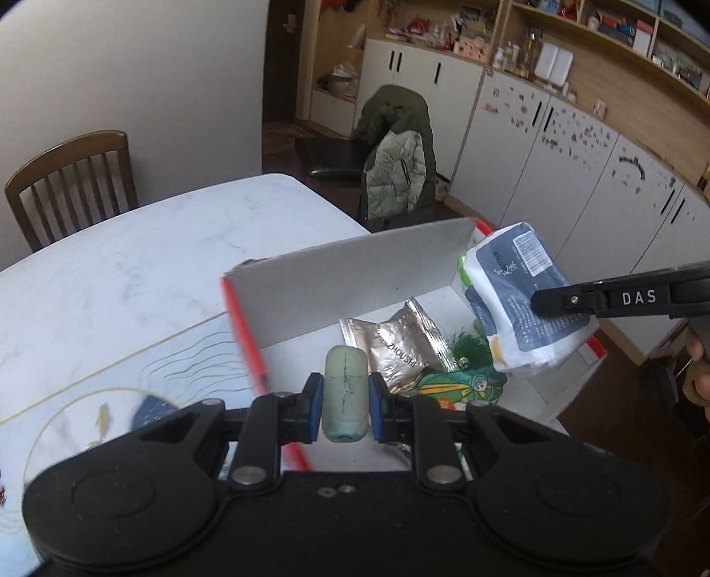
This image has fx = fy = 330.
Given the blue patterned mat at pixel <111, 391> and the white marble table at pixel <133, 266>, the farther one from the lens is the white marble table.
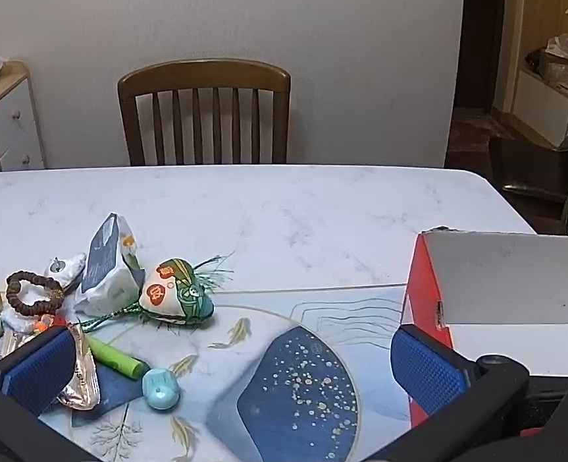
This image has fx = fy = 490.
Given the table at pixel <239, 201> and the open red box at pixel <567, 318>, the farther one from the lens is the table.
